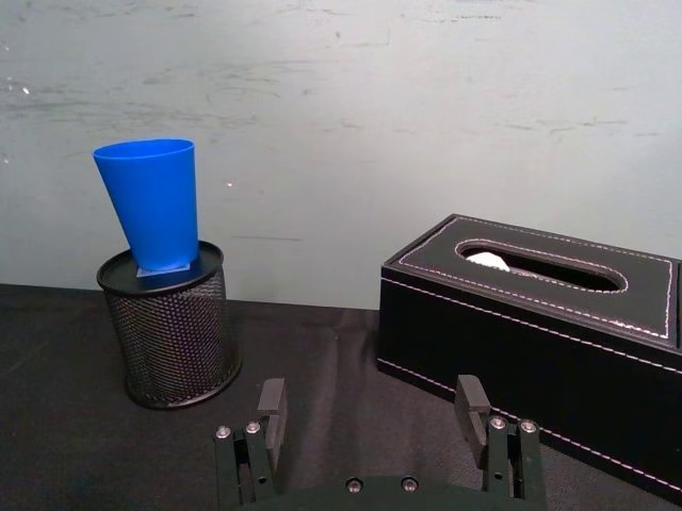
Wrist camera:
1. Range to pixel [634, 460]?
It's roughly 23 centimeters from the lens.
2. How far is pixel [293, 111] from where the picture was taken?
About 60 centimeters.
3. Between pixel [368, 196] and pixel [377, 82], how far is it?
I'd say 16 centimeters.
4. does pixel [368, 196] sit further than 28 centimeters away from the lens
yes
